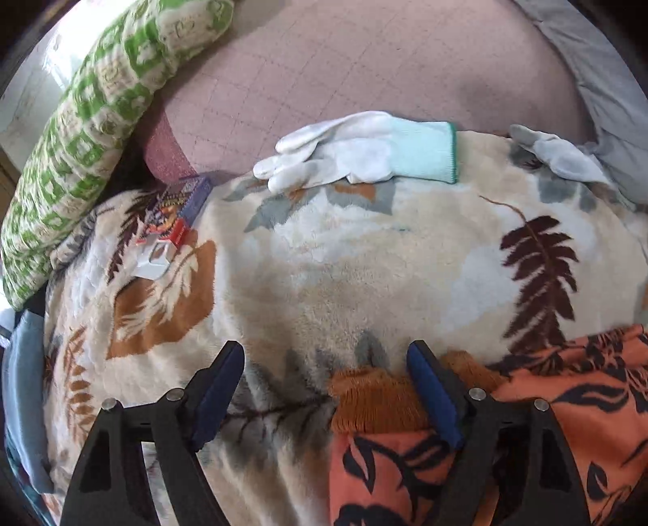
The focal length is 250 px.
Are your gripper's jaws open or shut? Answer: Both jaws are spread apart, so the gripper is open.
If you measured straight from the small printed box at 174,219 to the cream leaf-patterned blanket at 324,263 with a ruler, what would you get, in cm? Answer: 15.9 cm
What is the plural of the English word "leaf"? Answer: Leaves
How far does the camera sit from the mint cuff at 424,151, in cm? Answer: 16.3 cm
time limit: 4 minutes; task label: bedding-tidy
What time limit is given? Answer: 4 minutes
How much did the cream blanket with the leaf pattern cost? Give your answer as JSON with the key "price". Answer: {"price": "can't tell from the photo"}
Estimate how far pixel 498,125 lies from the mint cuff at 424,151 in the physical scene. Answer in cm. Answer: 10.5 cm
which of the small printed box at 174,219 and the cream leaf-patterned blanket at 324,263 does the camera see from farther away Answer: The small printed box
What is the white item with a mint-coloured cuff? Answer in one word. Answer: Glove
